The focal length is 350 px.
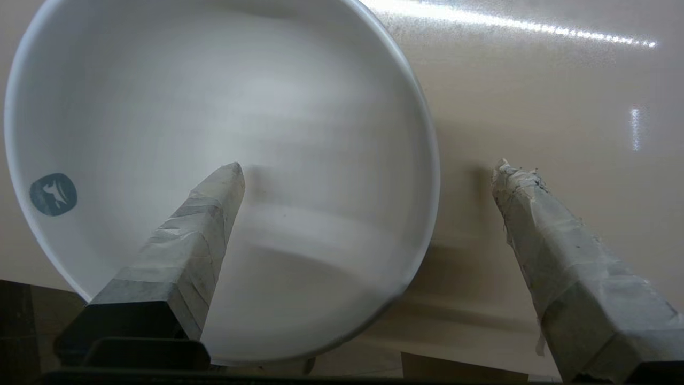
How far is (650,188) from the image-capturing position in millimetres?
151

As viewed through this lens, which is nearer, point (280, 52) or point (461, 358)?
point (280, 52)

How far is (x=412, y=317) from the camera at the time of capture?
0.174 metres

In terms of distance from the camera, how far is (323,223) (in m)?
0.133

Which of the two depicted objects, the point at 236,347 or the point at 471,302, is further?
the point at 471,302

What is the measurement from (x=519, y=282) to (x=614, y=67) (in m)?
0.101

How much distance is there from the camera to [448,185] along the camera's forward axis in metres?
0.154

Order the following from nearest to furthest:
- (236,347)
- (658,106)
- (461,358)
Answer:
(236,347)
(658,106)
(461,358)

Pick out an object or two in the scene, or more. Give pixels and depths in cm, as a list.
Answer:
- dish [266, 107]: 13.1 cm
- counter [560, 97]: 14.2 cm

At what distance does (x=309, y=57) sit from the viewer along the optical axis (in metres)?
0.118

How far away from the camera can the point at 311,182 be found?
0.438 ft

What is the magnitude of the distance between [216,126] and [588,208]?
0.542 feet

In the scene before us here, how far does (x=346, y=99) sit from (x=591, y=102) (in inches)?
4.11

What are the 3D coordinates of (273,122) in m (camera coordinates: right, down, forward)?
(-0.027, -0.027, 0.133)

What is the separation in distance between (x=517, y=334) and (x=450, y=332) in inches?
1.35

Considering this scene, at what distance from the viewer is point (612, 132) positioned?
14.5 centimetres

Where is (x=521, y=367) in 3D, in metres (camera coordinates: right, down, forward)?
(0.094, 0.092, 0.182)

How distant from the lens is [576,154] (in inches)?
5.86
